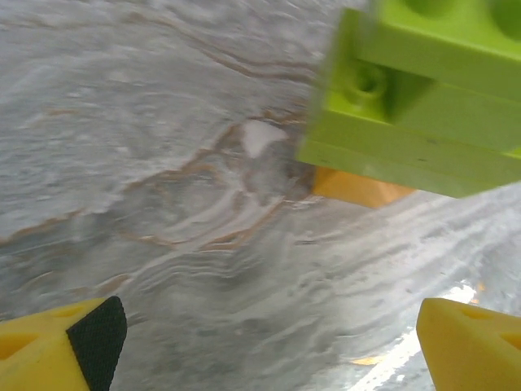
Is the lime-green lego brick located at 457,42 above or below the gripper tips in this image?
The lime-green lego brick located at 457,42 appears above the gripper tips in the image.
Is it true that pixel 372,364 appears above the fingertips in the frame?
No.
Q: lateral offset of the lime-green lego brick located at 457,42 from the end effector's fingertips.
The left-right offset of the lime-green lego brick located at 457,42 with respect to the end effector is 2.9 centimetres to the right.
